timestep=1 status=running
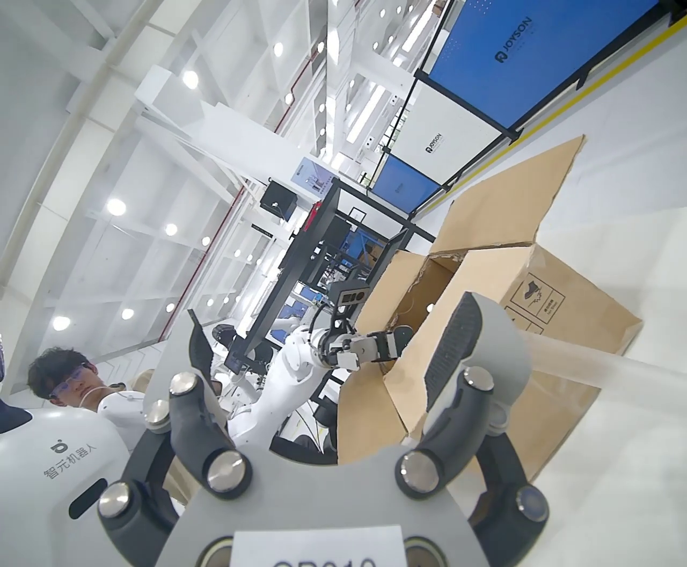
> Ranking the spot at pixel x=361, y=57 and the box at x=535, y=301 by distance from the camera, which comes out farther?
When the spot at pixel x=361, y=57 and the box at x=535, y=301 are compared by camera distance, the farther is the spot at pixel x=361, y=57.
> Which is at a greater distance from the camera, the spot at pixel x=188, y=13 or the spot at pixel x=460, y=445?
Comparing how far the spot at pixel x=188, y=13 and the spot at pixel x=460, y=445 are from the camera, the farther is the spot at pixel x=188, y=13.
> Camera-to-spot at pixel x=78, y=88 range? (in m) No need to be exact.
In this image, the depth of the spot at pixel x=78, y=88 is roughly 2.7 m.
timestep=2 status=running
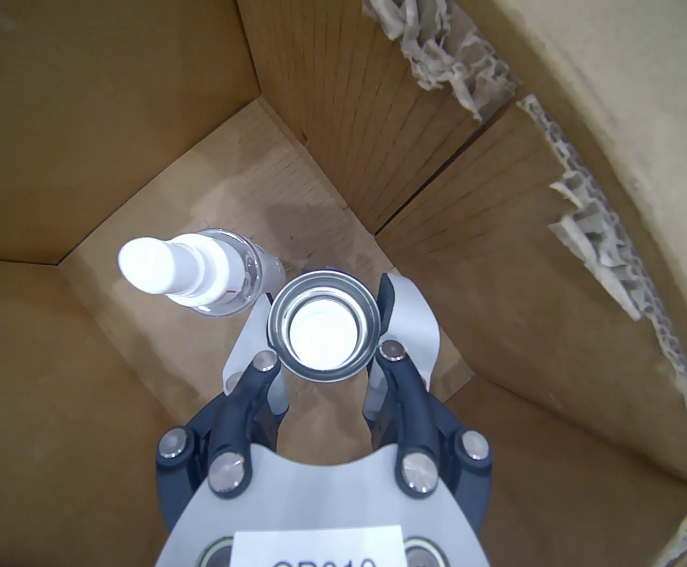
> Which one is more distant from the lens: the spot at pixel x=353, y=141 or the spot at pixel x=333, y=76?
Between the spot at pixel x=353, y=141 and the spot at pixel x=333, y=76, the greater distance from the camera belongs to the spot at pixel x=353, y=141.
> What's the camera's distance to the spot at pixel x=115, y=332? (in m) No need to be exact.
The estimated depth of the spot at pixel x=115, y=332 from the camera is 0.2 m.
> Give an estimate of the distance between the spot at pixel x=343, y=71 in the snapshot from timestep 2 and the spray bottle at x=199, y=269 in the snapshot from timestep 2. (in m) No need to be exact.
The real-world distance between the spot at pixel x=343, y=71 in the snapshot from timestep 2 and the spray bottle at x=199, y=269 in the snapshot from timestep 2 is approximately 0.1 m.
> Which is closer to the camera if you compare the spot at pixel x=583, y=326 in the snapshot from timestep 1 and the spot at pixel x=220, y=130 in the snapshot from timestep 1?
The spot at pixel x=583, y=326 in the snapshot from timestep 1 and the spot at pixel x=220, y=130 in the snapshot from timestep 1 differ in depth, and the closer of them is the spot at pixel x=583, y=326 in the snapshot from timestep 1.
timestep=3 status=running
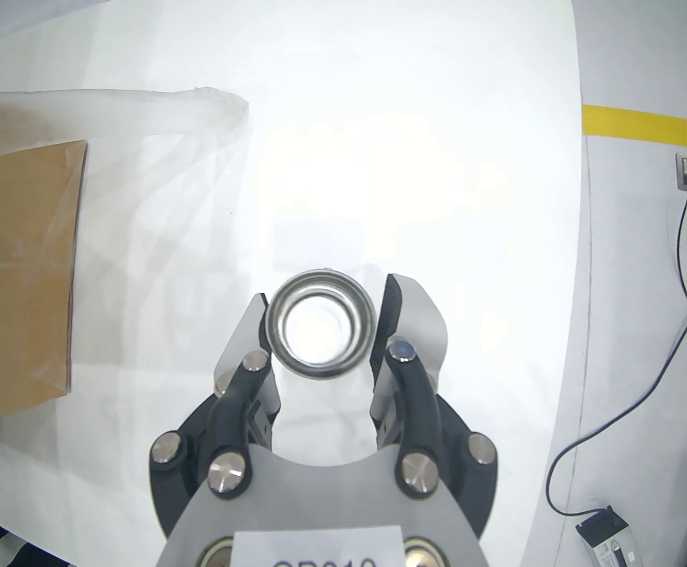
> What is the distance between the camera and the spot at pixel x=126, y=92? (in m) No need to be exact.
The estimated depth of the spot at pixel x=126, y=92 from the camera is 0.2 m.
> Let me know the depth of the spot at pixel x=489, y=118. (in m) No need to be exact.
The spot at pixel x=489, y=118 is at a depth of 0.2 m.
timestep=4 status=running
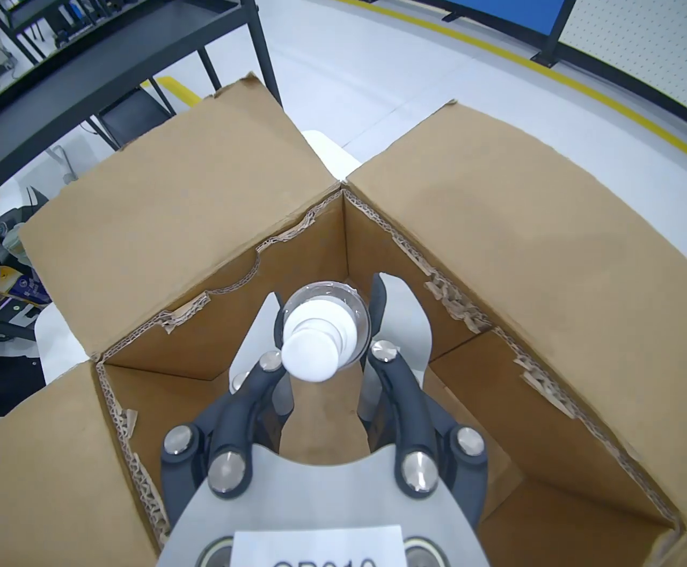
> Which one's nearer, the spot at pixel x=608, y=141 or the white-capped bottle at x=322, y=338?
When the spot at pixel x=608, y=141 and the white-capped bottle at x=322, y=338 are compared by distance to the camera, the closer is the white-capped bottle at x=322, y=338.
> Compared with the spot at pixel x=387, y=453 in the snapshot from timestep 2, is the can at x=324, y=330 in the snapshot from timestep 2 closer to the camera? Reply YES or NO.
NO.
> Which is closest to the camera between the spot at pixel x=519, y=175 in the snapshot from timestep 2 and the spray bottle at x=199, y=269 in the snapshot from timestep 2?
Of the spot at pixel x=519, y=175 in the snapshot from timestep 2 and the spray bottle at x=199, y=269 in the snapshot from timestep 2, the camera is closer to the spot at pixel x=519, y=175 in the snapshot from timestep 2.
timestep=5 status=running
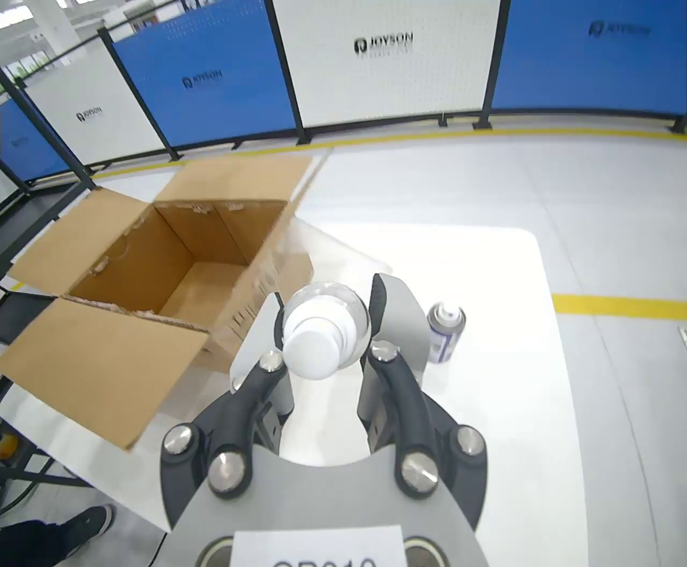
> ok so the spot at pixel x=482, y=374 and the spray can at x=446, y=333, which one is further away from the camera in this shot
Of the pair the spot at pixel x=482, y=374 and the spray can at x=446, y=333, the one farther out is the spot at pixel x=482, y=374.
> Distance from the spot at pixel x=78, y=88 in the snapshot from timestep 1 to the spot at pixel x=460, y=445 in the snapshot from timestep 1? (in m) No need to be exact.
The actual distance between the spot at pixel x=460, y=445 in the snapshot from timestep 1 and the spot at pixel x=78, y=88 in the snapshot from timestep 1 is close to 4.7 m.
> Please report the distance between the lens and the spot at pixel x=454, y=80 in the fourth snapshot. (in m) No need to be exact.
Relative to the camera, the spot at pixel x=454, y=80 in the fourth snapshot sits at a depth of 1.4 m.
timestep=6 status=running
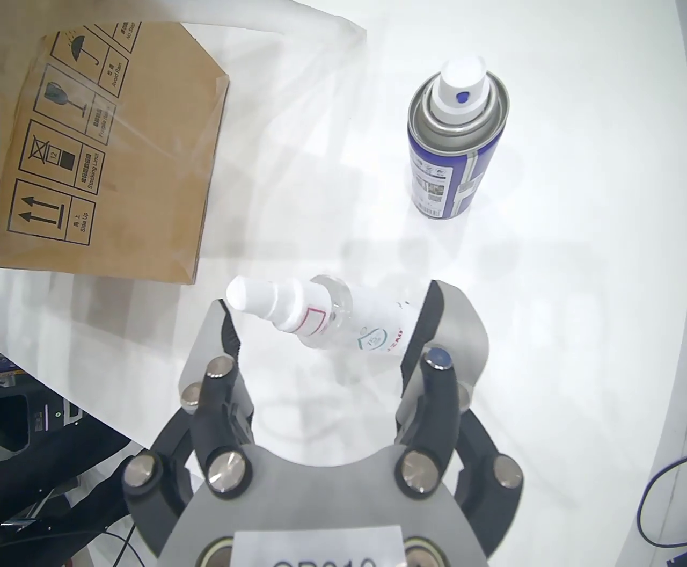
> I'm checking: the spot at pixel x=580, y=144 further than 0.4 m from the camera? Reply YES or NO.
NO.
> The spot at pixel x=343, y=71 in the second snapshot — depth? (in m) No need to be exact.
Looking through the camera, the spot at pixel x=343, y=71 in the second snapshot is about 0.1 m away.
